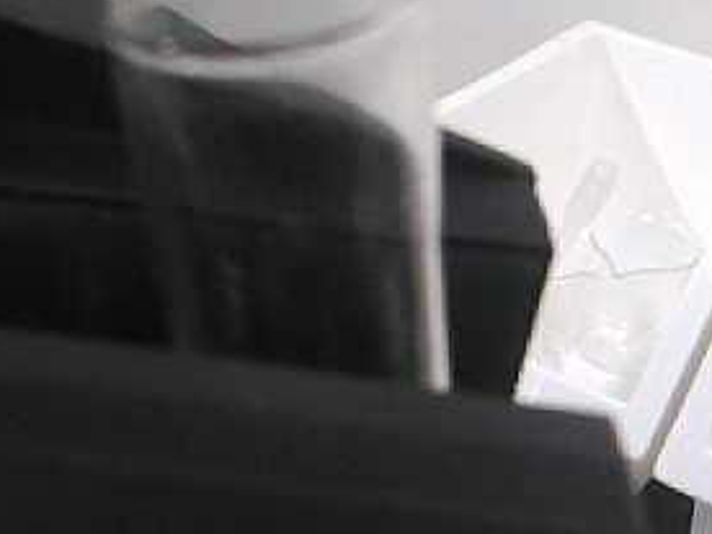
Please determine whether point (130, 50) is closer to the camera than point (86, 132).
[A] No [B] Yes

B

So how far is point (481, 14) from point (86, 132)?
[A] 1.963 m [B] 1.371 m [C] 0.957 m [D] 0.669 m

D

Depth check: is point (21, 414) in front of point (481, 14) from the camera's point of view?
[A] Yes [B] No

A

